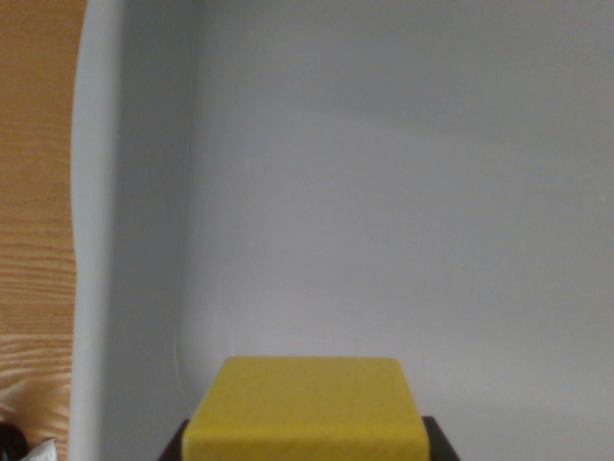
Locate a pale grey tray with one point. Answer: [384, 192]
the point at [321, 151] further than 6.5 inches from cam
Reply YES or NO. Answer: YES
